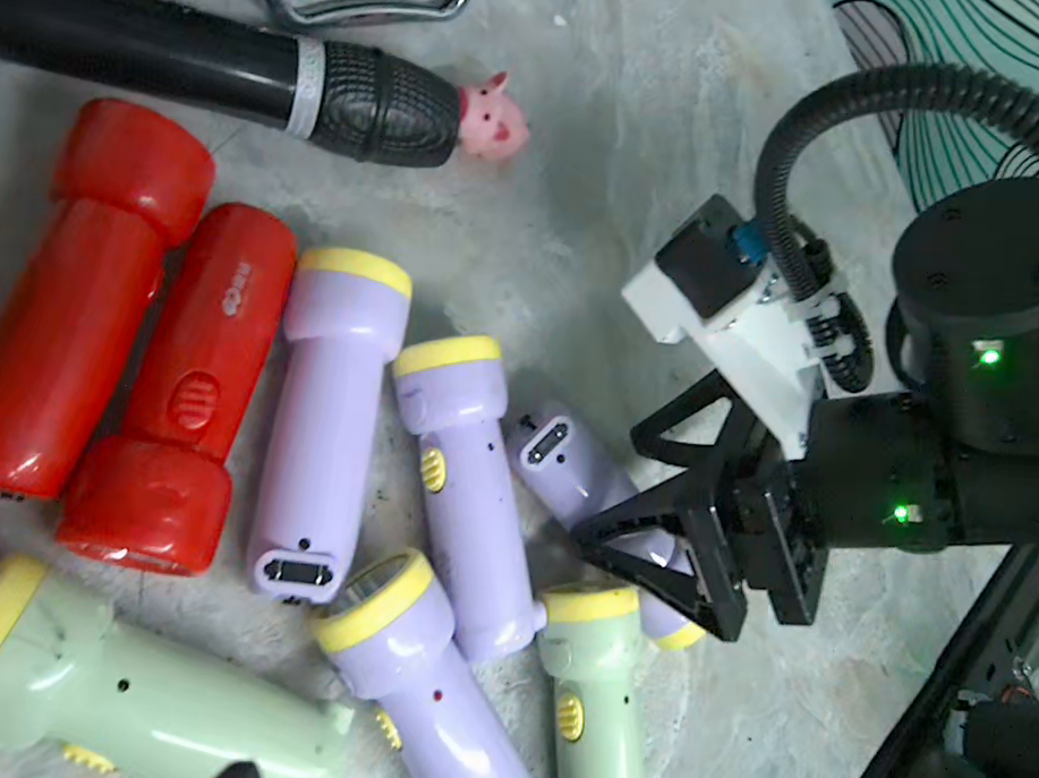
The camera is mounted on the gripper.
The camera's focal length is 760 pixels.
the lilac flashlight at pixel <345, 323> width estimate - 0.036 metres
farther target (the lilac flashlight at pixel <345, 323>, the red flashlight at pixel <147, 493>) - The lilac flashlight
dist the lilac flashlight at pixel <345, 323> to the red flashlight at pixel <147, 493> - 0.084 metres
